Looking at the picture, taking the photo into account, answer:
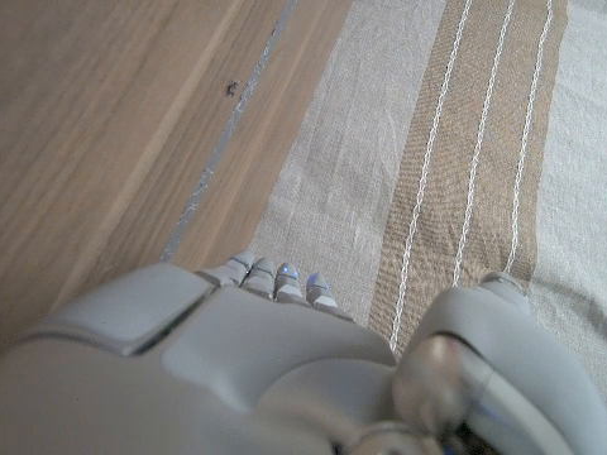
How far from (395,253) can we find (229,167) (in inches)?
13.90

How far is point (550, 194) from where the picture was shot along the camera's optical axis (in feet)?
1.850

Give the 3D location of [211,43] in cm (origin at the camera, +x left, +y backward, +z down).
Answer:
(6.4, -22.1, -12.3)

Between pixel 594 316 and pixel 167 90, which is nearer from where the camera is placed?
pixel 167 90

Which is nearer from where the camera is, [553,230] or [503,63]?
[553,230]

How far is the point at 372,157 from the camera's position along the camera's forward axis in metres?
0.580

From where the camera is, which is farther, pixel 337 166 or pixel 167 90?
pixel 337 166

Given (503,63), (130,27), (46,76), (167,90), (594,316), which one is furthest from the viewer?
(503,63)

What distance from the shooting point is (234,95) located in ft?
0.921

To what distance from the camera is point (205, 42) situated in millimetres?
215

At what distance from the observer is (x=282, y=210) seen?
55.5 centimetres

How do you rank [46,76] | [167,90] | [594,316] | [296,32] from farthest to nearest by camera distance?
[594,316] → [296,32] → [167,90] → [46,76]

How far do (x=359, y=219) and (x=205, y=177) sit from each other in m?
0.339

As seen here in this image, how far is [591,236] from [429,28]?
0.593m

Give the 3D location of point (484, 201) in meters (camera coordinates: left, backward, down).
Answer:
(-0.392, -0.554, -0.052)

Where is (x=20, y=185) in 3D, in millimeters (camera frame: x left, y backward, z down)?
(114, -136, -16)

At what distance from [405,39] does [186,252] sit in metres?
0.669

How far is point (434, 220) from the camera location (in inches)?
21.43

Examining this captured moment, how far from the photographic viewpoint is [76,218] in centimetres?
16.6

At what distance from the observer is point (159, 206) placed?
23.1 centimetres

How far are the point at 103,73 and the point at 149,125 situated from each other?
0.041m

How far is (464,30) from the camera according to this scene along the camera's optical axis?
26.08 inches

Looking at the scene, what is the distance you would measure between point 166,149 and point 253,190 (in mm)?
223
